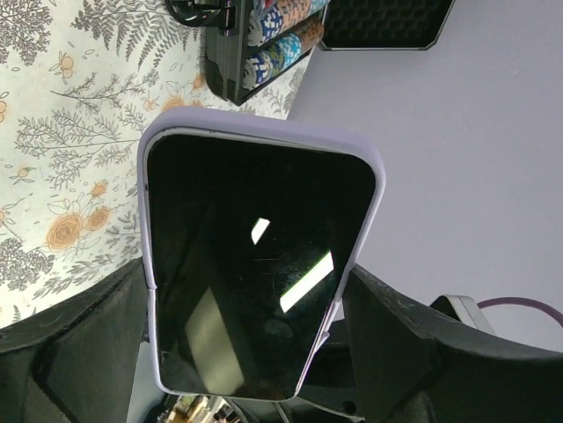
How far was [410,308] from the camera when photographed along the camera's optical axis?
0.303 ft

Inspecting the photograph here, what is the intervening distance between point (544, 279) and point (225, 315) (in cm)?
71.0

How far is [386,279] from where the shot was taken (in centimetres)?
77.2

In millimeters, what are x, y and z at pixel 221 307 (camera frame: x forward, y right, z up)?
(140, -23, -36)

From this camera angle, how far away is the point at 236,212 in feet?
0.386

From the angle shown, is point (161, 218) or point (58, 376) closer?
point (58, 376)

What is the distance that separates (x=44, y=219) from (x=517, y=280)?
28.82 inches

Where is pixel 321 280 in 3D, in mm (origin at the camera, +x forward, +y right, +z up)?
(135, 14, -24)

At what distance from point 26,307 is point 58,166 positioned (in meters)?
0.154

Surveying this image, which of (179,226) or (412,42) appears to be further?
(412,42)

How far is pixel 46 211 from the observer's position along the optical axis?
32.4 centimetres

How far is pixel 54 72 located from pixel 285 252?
0.835 feet

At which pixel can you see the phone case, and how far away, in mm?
[265,132], 104 mm

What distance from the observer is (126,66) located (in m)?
0.333

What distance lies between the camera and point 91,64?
29.8cm

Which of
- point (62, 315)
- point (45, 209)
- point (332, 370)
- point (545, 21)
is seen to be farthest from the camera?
point (545, 21)

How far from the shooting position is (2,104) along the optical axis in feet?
0.811

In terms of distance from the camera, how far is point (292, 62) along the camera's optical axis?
19.26 inches
